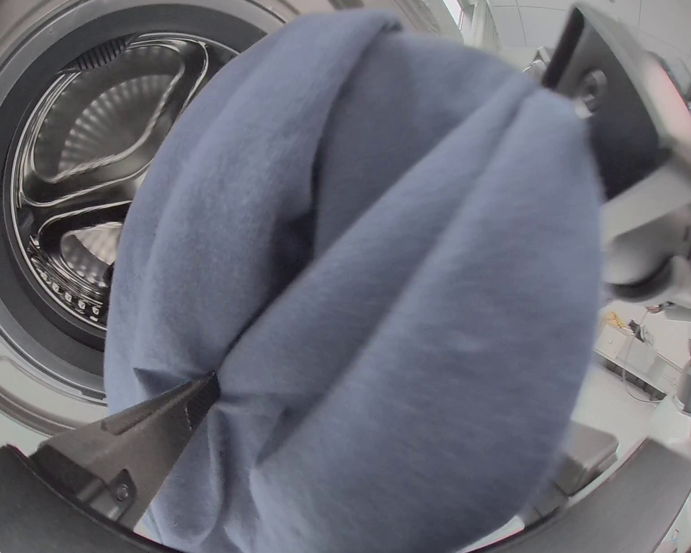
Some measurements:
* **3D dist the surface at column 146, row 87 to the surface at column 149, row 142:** 9.3 cm.
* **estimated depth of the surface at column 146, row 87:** 20.9 cm.
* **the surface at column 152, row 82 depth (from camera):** 21.1 cm.
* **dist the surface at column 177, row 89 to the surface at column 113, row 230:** 26.0 cm.
